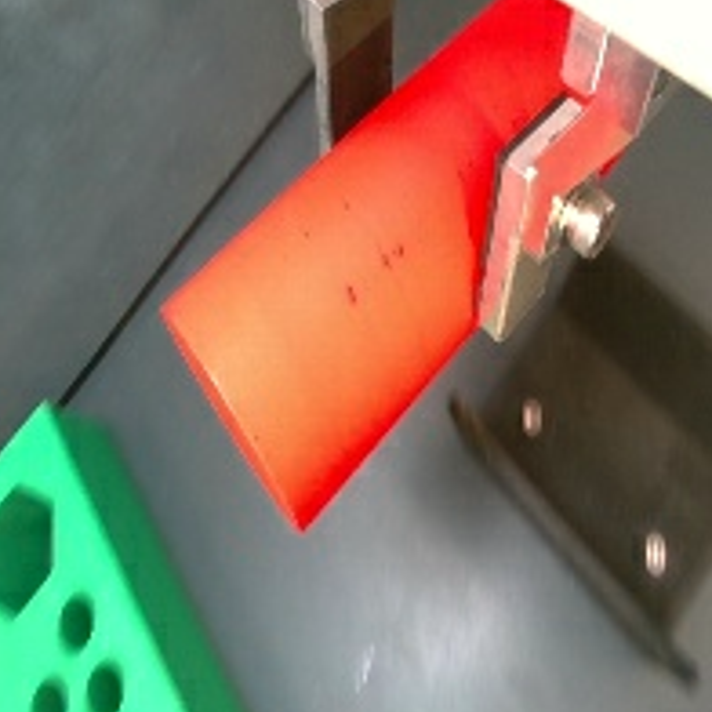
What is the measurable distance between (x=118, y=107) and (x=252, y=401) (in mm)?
296

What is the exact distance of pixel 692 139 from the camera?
12.30 inches

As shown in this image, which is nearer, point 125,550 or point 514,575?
point 514,575

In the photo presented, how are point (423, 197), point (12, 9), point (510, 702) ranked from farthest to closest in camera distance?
1. point (12, 9)
2. point (510, 702)
3. point (423, 197)

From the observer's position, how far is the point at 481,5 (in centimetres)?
36.0

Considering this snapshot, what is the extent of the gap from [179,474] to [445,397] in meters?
0.167

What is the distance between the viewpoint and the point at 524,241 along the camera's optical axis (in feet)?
0.395

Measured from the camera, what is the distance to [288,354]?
121 mm

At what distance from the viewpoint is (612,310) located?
28.4cm

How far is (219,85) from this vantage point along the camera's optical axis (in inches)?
14.62

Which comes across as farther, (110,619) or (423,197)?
(110,619)

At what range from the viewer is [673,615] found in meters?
0.261

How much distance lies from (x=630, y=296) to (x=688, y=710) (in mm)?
149

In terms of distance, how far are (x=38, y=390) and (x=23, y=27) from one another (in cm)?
16.7

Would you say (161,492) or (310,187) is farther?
(161,492)

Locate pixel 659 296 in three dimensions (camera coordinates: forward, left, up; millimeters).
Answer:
(265, -147, 22)

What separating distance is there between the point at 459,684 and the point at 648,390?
0.148 m

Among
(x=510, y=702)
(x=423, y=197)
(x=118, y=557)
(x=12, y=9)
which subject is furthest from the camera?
(x=12, y=9)

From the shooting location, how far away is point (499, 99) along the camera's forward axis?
14.5 centimetres

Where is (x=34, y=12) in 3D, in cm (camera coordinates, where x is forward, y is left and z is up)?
(33.2, 18.5, 14.9)

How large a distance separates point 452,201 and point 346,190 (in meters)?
0.025

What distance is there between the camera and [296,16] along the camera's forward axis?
0.376 metres

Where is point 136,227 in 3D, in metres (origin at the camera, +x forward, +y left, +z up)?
(0.376, 0.142, 0.063)
